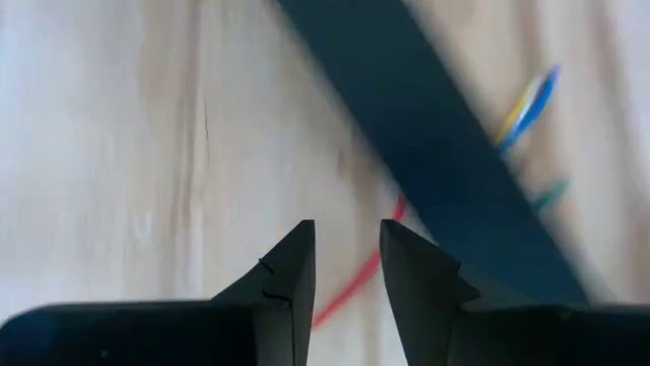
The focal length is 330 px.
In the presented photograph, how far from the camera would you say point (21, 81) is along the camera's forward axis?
0.219 m

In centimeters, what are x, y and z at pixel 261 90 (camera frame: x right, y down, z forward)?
(-4.0, -6.1, 22.1)

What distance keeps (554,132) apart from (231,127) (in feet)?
0.713

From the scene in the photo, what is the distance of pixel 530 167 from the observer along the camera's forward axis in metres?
0.220

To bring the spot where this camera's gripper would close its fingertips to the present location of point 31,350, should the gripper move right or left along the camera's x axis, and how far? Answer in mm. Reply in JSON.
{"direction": "left", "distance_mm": 43}

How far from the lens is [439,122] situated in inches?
6.25

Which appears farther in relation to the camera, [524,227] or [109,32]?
[109,32]

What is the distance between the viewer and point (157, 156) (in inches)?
8.45

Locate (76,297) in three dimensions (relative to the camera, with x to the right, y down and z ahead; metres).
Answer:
(-0.149, 0.069, 0.198)

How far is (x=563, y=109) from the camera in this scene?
8.88 inches

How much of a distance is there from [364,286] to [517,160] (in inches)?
5.21

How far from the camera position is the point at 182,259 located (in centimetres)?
20.4

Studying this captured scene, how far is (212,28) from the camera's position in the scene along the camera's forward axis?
8.94 inches

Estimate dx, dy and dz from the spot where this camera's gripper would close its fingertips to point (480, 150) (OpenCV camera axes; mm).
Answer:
(66, -34, 50)

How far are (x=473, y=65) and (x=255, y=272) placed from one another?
0.739 feet

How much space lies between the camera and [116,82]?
22.1 centimetres

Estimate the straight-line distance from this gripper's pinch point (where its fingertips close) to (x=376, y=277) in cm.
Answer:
10.6

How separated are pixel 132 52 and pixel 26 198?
0.379 feet

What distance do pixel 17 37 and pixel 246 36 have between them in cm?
15.6

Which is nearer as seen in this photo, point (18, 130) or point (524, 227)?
point (524, 227)

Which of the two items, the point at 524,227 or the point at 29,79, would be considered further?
the point at 29,79

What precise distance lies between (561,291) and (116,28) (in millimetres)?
307

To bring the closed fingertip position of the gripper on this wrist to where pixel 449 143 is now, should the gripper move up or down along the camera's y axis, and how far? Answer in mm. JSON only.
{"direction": "up", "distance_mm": 37}

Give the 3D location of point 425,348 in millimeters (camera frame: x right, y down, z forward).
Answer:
(24, 38, 75)

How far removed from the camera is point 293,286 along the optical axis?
64mm
